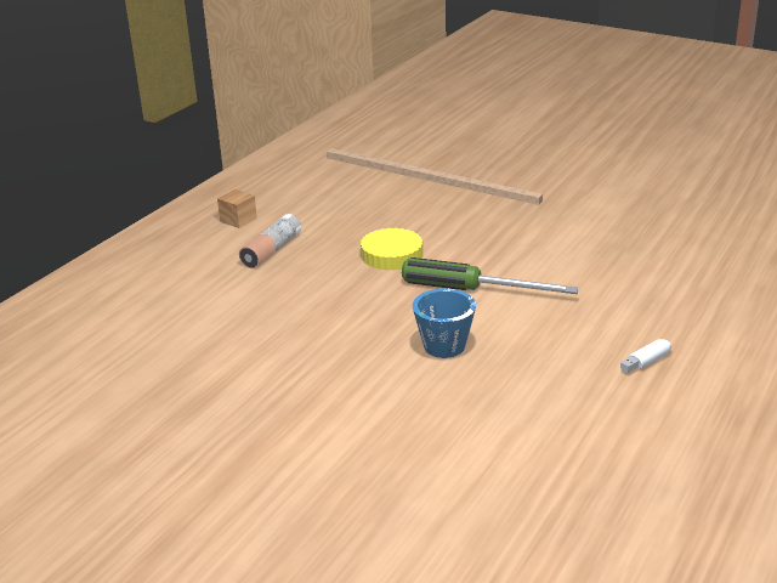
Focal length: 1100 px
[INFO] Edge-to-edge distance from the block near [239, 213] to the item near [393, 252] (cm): 12
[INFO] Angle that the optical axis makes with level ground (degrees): 31
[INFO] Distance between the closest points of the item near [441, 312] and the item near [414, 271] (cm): 6
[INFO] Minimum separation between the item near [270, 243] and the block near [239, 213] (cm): 4
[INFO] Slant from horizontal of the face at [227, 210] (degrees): 90
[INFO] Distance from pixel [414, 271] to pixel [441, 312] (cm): 8
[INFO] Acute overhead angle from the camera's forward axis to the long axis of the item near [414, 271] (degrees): 72
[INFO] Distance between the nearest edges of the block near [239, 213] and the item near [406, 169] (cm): 15
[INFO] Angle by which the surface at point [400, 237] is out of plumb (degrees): 90
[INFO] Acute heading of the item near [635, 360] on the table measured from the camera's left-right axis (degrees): 38
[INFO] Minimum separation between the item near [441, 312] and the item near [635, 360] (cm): 12
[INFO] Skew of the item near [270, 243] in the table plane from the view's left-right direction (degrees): 62
